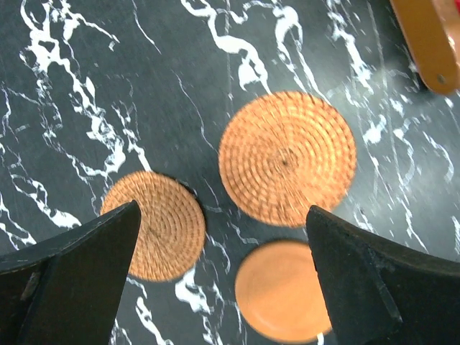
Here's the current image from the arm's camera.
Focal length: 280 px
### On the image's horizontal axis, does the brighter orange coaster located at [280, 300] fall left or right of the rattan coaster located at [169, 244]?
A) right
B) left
A

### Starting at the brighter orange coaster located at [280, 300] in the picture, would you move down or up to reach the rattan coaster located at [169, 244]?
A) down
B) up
B

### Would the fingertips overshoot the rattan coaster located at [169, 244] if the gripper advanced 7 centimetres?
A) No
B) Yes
B

